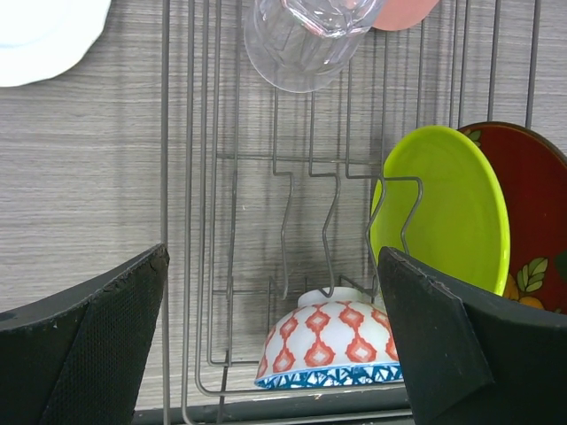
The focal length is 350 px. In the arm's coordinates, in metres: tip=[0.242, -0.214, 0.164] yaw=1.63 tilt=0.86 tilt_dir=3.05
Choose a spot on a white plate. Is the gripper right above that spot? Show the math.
White plate: at (46, 34)
Going straight down, the gripper lands at: (248, 229)
Gap right in the picture ≈ -0.147 m
Gap up in the picture ≈ 0.146 m
Picture right, in the arm's axes = (cos(yaw), sin(yaw)) = (cos(1.63), sin(1.63)) = (-0.059, 0.998)
Picture up, in the arm's axes = (-sin(yaw), cos(yaw)) = (-0.998, -0.059)
Move = gap right × picture right + gap up × picture up = -0.147 × (-0.059, 0.998) + 0.146 × (-0.998, -0.059) = (-0.137, -0.155) m
Target = tip + move = (0.242, -0.214) + (-0.137, -0.155) = (0.105, -0.369) m
Distance to move = √((-0.137)² + (-0.155)²) = 0.207 m
Lined up (within 0.02 m)? 0.207 ≥ 0.02, so no
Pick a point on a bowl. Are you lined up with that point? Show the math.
Bowl: at (333, 341)
Going straight down, the gripper lands at: (248, 229)
Gap right in the picture ≈ 0.040 m
Gap up in the picture ≈ -0.055 m
Picture right, in the arm's axes = (cos(yaw), sin(yaw)) = (cos(1.63), sin(1.63)) = (-0.059, 0.998)
Picture up, in the arm's axes = (-sin(yaw), cos(yaw)) = (-0.998, -0.059)
Move = gap right × picture right + gap up × picture up = 0.040 × (-0.059, 0.998) + (-0.055) × (-0.998, -0.059) = (0.053, 0.043) m
Target = tip + move = (0.242, -0.214) + (0.053, 0.043) = (0.295, -0.171) m
Distance to move = √(0.053² + 0.043²) = 0.068 m
Lined up (within 0.02 m)? 0.068 ≥ 0.02, so no
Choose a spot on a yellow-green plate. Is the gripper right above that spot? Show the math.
Yellow-green plate: at (457, 232)
Going straight down, the gripper lands at: (248, 229)
Gap right in the picture ≈ 0.116 m
Gap up in the picture ≈ 0.005 m
Picture right, in the arm's axes = (cos(yaw), sin(yaw)) = (cos(1.63), sin(1.63)) = (-0.059, 0.998)
Picture up, in the arm's axes = (-sin(yaw), cos(yaw)) = (-0.998, -0.059)
Move = gap right × picture right + gap up × picture up = 0.116 × (-0.059, 0.998) + 0.005 × (-0.998, -0.059) = (-0.012, 0.115) m
Target = tip + move = (0.242, -0.214) + (-0.012, 0.115) = (0.230, -0.099) m
Distance to move = √((-0.012)² + 0.115²) = 0.116 m
Lined up (within 0.02 m)? 0.116 ≥ 0.02, so no
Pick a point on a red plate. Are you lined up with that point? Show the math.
Red plate: at (530, 167)
Going straight down, the gripper lands at: (248, 229)
Gap right in the picture ≈ 0.148 m
Gap up in the picture ≈ 0.042 m
Picture right, in the arm's axes = (cos(yaw), sin(yaw)) = (cos(1.63), sin(1.63)) = (-0.059, 0.998)
Picture up, in the arm's axes = (-sin(yaw), cos(yaw)) = (-0.998, -0.059)
Move = gap right × picture right + gap up × picture up = 0.148 × (-0.059, 0.998) + 0.042 × (-0.998, -0.059) = (-0.051, 0.145) m
Target = tip + move = (0.242, -0.214) + (-0.051, 0.145) = (0.191, -0.069) m
Distance to move = √((-0.051)² + 0.145²) = 0.154 m
Lined up (within 0.02 m)? 0.154 ≥ 0.02, so no
